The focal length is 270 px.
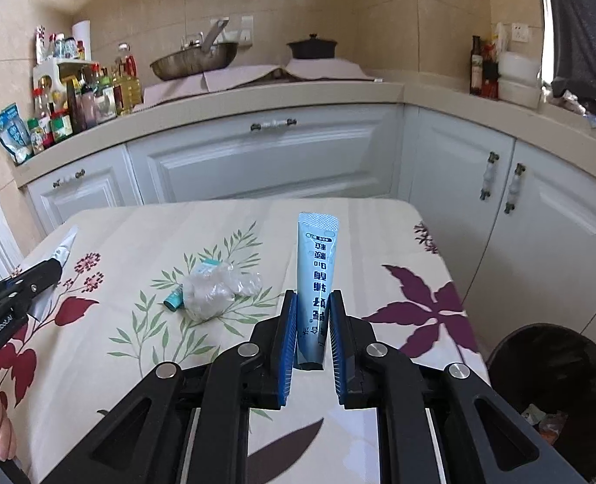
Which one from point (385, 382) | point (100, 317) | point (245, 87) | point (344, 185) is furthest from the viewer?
point (344, 185)

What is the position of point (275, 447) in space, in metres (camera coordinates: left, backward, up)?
(0.018, -0.146, -0.143)

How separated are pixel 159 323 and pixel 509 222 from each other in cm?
67.3

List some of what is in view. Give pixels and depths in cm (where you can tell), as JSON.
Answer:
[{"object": "wad", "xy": [213, 287], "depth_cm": 23.5}, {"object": "black trash bin", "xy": [561, 404]}, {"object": "teal tube", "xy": [174, 298], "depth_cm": 25.3}, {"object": "light blue tube", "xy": [316, 265], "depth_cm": 13.2}]

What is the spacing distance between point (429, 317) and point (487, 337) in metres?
0.577

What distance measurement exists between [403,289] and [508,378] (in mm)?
240

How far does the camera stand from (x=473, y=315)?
2.083ft

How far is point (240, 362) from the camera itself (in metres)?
0.073

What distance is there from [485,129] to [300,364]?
0.631m

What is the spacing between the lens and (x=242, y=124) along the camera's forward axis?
0.624 m

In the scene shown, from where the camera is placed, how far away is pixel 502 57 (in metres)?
0.563

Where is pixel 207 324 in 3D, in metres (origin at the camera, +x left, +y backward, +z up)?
(0.089, -0.242, -0.081)

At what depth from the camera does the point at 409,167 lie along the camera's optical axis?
786 millimetres

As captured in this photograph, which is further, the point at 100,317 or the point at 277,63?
the point at 277,63

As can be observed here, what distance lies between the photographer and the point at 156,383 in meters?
0.059

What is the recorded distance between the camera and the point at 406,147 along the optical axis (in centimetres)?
77.2

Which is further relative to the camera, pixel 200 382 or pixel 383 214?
pixel 383 214

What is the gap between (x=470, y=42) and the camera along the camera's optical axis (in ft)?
2.177
